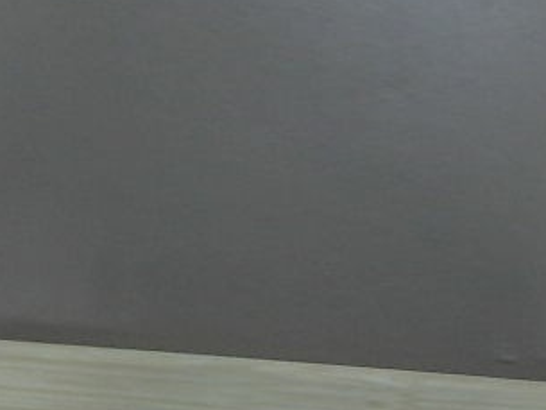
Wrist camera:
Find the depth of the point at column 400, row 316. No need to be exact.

Somewhere near 29 centimetres.

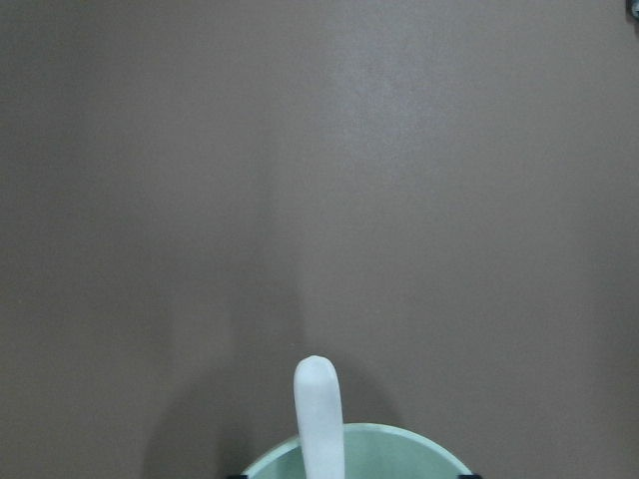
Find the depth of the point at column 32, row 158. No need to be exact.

Somewhere near 23 centimetres.

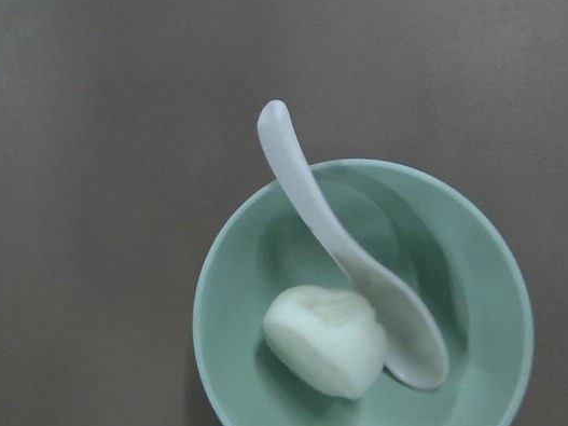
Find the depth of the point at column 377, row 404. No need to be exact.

Somewhere near 23 centimetres.

